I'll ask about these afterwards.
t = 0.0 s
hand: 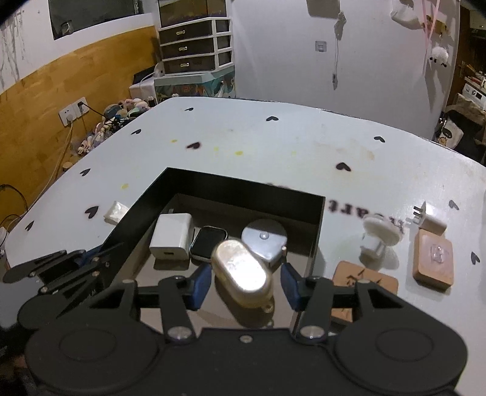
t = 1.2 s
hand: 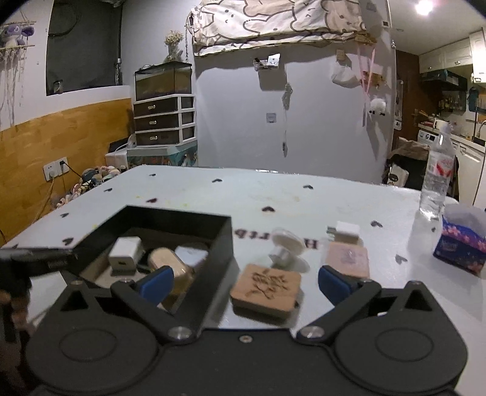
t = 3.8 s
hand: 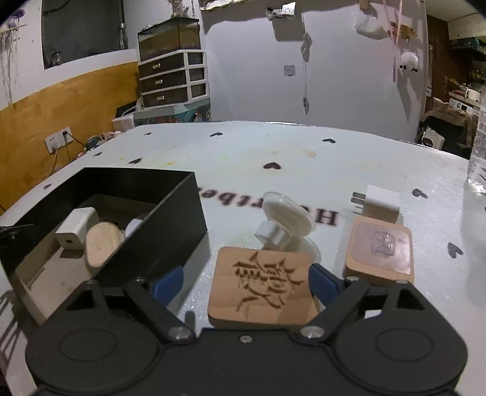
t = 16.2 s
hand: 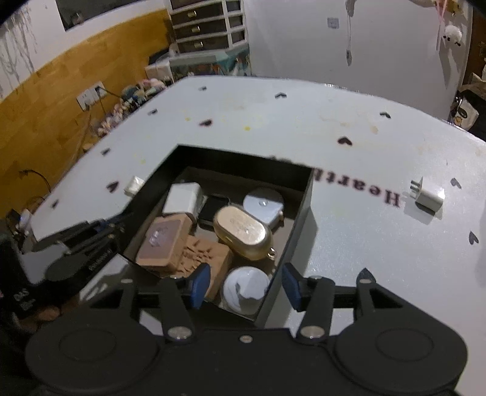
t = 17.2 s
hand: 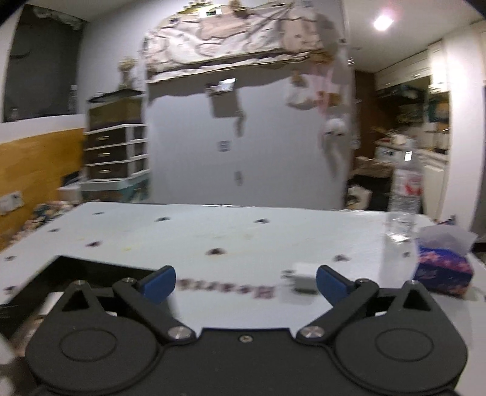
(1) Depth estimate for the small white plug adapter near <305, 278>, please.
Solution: About 0.295 m.
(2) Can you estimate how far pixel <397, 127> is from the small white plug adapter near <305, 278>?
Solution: About 3.380 m.
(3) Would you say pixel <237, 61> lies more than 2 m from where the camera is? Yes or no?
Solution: No.
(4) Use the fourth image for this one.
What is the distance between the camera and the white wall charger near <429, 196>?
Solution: About 0.239 m.
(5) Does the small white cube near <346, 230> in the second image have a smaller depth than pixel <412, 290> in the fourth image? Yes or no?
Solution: No.
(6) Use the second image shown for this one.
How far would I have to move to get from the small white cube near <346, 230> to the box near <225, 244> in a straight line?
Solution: About 0.196 m.
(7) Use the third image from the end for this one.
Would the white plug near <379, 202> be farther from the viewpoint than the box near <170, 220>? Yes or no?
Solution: Yes.
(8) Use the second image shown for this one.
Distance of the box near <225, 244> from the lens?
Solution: About 0.288 m.
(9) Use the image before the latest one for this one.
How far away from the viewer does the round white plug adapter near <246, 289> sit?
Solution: About 0.192 m.
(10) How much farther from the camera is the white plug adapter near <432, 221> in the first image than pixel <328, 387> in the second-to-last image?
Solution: 0.200 m.
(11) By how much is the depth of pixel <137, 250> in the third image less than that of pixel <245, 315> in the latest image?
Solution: 0.128 m.
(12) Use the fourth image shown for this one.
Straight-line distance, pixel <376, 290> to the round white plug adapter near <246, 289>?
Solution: About 0.133 m.
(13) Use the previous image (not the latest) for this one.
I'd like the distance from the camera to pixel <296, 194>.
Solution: About 0.278 m.
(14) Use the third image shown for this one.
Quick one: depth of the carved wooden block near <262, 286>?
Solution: About 0.122 m.
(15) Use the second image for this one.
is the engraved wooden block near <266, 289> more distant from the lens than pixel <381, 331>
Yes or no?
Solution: Yes.
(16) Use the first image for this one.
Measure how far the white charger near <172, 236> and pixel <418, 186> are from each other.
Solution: About 0.399 m.
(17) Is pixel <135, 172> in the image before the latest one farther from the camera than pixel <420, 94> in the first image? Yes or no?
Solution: No.
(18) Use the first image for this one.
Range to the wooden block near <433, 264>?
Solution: About 0.202 m.
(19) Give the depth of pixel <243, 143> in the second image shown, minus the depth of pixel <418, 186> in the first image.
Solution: 0.936 m.
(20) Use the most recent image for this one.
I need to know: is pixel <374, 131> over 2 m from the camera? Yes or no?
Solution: Yes.
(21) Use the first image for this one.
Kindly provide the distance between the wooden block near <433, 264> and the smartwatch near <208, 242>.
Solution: About 0.277 m.
